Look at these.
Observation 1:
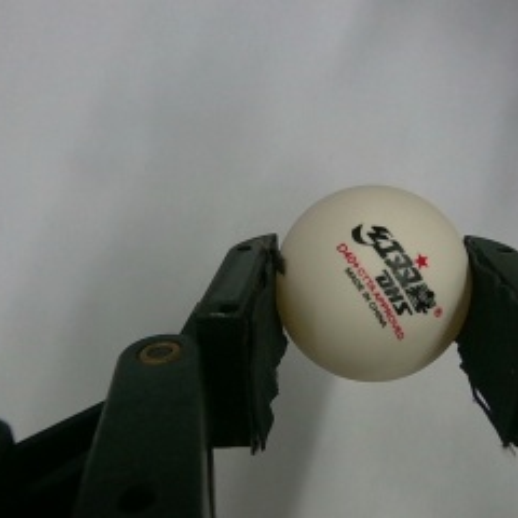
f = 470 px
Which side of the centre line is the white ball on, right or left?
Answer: Right.
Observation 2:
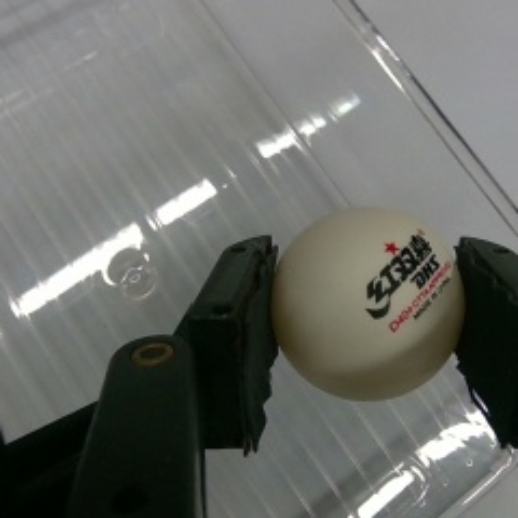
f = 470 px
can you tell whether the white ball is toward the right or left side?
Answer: Right.
